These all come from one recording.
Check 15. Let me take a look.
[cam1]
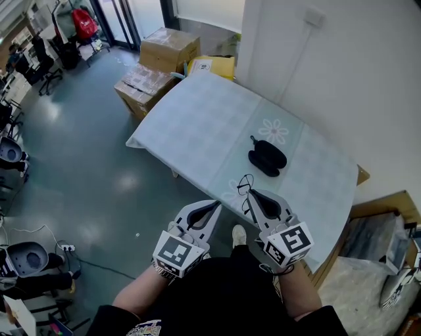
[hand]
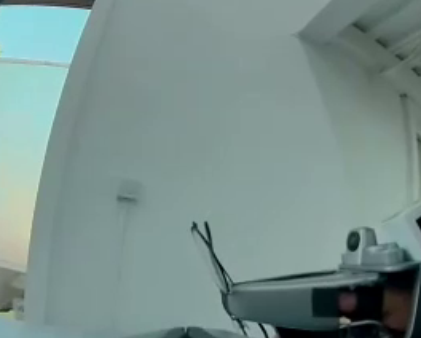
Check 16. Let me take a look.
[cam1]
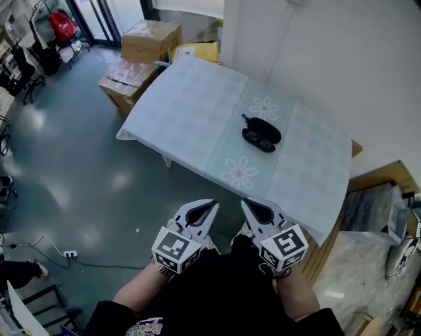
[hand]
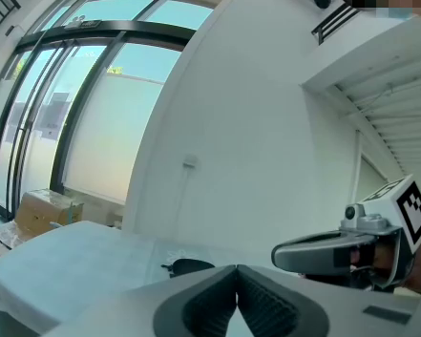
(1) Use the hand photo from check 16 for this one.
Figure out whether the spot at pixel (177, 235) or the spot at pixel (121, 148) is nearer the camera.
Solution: the spot at pixel (177, 235)
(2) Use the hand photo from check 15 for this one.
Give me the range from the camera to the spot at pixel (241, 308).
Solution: 148 millimeters
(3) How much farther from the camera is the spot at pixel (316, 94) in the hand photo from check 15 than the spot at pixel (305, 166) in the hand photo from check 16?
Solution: 207 millimeters
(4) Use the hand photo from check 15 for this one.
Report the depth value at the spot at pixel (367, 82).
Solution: 1633 millimeters
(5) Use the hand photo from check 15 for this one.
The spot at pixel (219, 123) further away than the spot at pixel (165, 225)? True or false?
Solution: true
